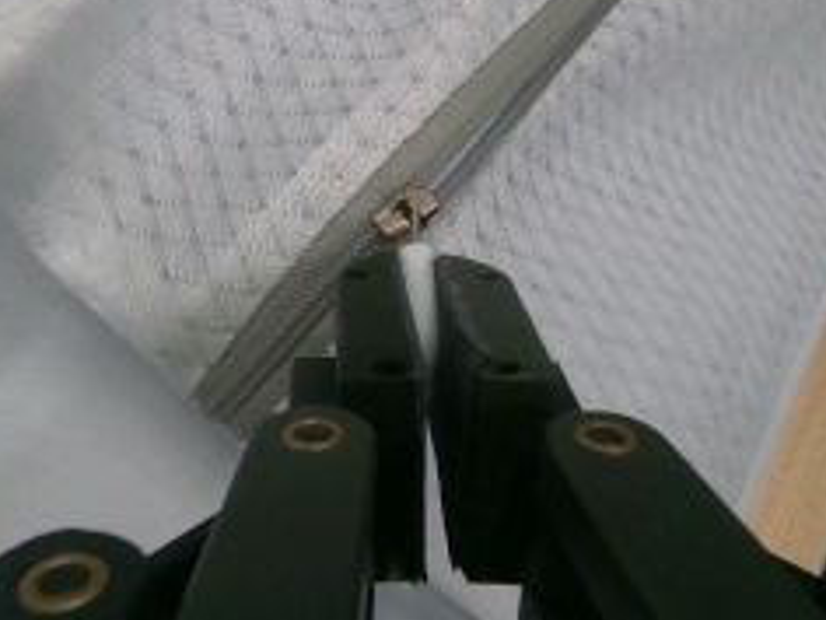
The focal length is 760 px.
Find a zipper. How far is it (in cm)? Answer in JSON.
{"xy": [432, 162], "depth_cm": 14.5}
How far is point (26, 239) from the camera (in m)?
0.137
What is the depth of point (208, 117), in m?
0.139
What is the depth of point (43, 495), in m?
0.122
